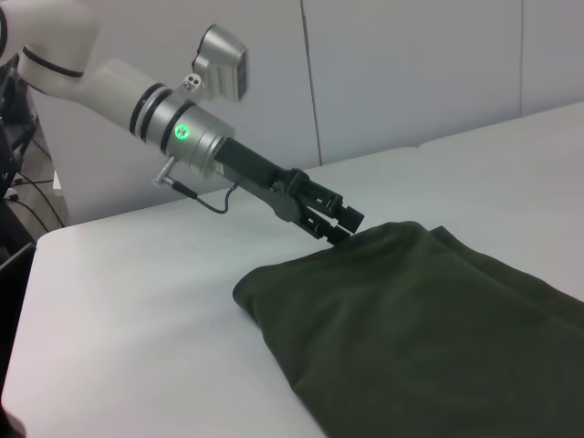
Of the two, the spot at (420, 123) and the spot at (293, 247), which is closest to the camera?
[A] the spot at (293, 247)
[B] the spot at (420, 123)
[A] the spot at (293, 247)
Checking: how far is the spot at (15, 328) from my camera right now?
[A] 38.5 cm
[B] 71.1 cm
[B] 71.1 cm
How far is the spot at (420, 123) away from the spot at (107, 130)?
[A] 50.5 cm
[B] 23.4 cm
[A] 50.5 cm
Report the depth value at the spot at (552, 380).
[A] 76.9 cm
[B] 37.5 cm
[B] 37.5 cm
